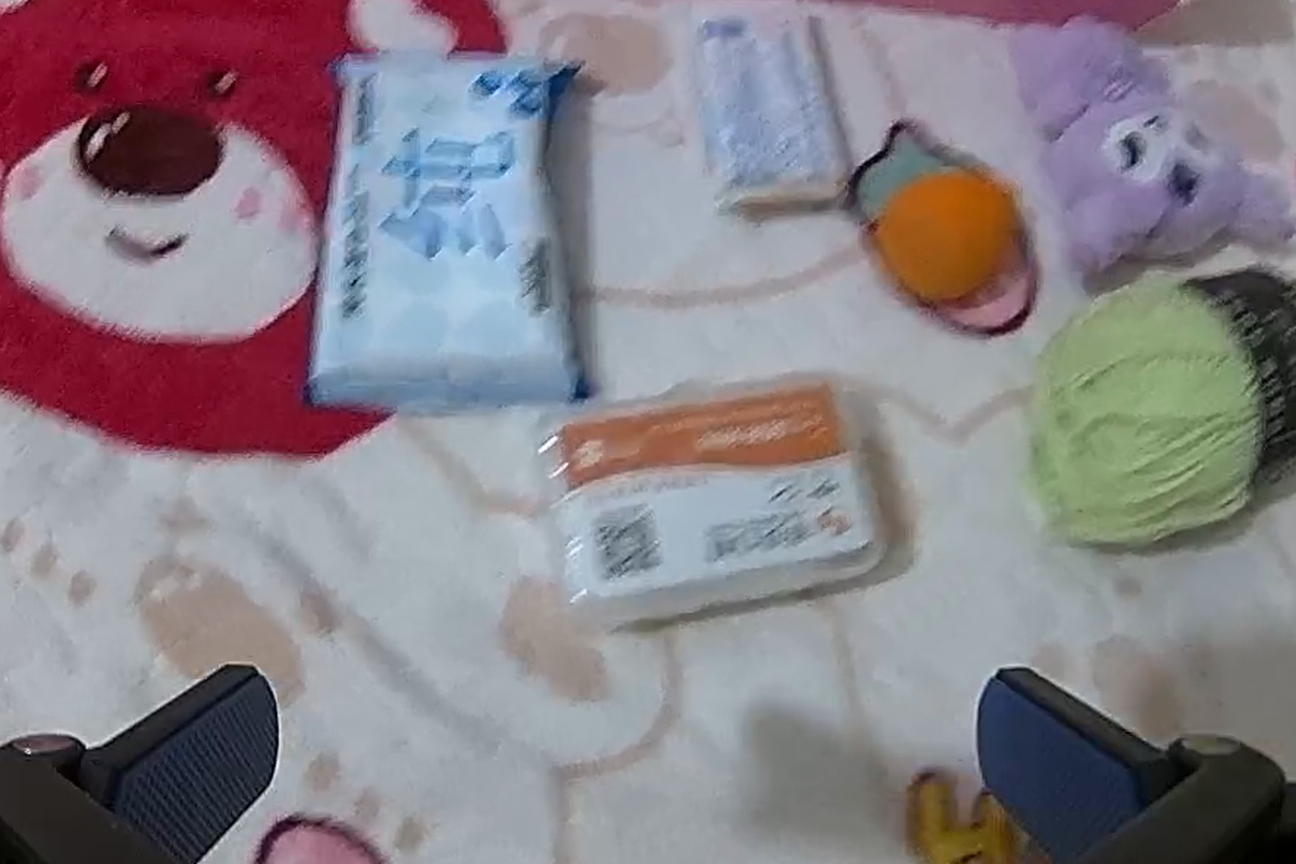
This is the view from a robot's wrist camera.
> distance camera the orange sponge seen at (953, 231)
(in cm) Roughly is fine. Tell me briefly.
Estimated at 33 centimetres.
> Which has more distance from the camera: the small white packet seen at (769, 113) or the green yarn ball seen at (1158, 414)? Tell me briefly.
That's the small white packet.
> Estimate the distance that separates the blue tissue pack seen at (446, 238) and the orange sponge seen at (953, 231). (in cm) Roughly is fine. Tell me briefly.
I'd say 16 centimetres.
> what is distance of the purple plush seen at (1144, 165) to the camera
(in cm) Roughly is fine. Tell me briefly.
Estimated at 34 centimetres.
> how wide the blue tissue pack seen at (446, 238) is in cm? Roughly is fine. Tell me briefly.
About 7 centimetres across.
